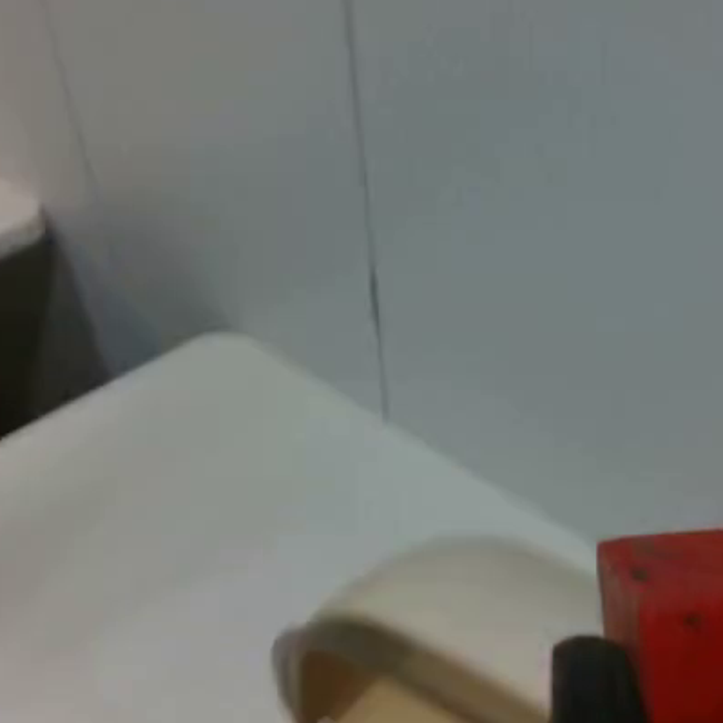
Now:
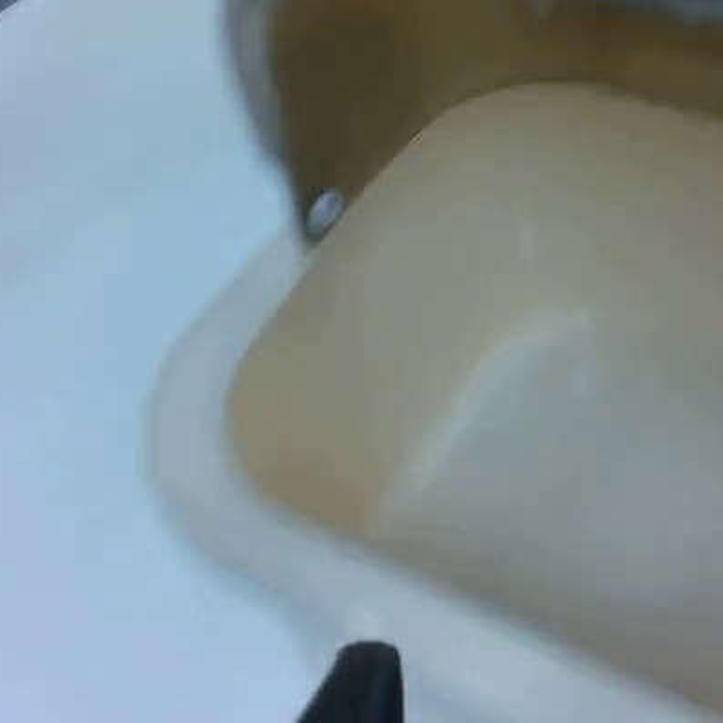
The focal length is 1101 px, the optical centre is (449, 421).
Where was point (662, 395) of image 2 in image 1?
out of view
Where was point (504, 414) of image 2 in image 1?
out of view
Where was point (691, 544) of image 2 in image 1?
out of view
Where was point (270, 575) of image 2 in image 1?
out of view
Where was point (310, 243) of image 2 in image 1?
out of view
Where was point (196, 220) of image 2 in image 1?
[218, 634]
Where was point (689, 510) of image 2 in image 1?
out of view
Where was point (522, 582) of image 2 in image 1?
out of view
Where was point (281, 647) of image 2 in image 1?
out of view
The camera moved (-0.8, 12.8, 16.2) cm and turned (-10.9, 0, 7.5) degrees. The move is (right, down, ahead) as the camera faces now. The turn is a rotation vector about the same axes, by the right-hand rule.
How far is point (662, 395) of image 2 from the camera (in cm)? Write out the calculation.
In image 1: out of view, so can't triangulate
Estimated depth ≈ 47.7 cm
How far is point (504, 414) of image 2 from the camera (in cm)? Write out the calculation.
In image 1: out of view, so can't triangulate
Estimated depth ≈ 48.1 cm
